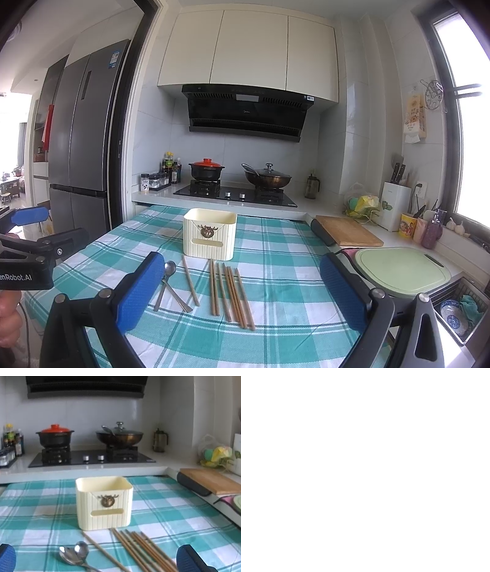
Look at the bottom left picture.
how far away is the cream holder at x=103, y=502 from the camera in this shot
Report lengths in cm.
52.5 centimeters

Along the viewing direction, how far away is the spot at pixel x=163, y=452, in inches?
60.1 inches

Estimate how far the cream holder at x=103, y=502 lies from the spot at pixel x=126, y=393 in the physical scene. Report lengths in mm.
1113 millimeters

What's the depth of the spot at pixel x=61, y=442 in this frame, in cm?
113.5 centimeters

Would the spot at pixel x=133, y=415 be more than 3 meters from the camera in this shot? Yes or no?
no

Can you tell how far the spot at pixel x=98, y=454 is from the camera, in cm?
129.6 centimeters

